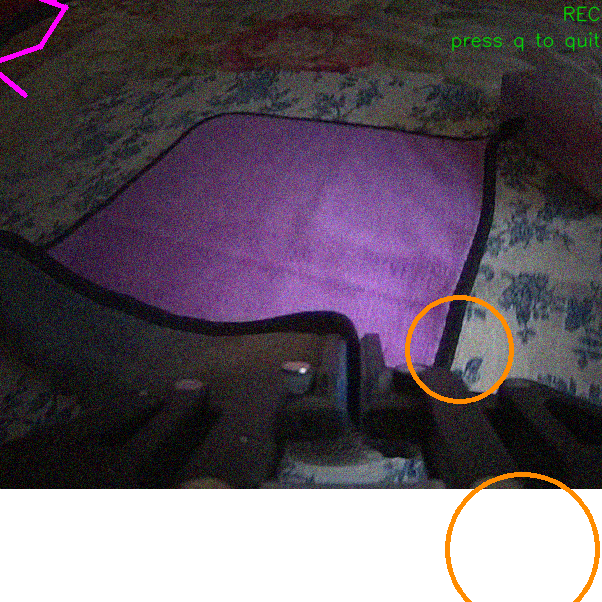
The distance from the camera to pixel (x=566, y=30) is 0.647 m.
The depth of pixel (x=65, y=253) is 0.348 m.
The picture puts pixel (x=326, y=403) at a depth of 0.092 m.
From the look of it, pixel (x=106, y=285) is 0.320 m from the camera.
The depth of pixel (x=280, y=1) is 0.868 m.
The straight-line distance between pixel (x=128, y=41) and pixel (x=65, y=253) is 0.629 m.
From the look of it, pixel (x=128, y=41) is 0.828 m from the camera.
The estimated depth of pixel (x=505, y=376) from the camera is 0.237 m.
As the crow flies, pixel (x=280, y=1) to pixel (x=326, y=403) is 0.921 m.
